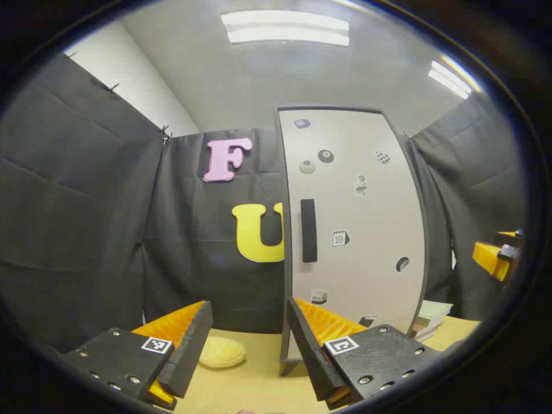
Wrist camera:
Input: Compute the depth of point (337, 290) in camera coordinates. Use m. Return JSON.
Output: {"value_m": 0.364}
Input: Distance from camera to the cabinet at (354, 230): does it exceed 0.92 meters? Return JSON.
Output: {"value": false}
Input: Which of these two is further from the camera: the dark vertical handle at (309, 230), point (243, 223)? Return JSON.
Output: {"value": "point (243, 223)"}
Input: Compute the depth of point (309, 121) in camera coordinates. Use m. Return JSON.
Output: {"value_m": 0.501}
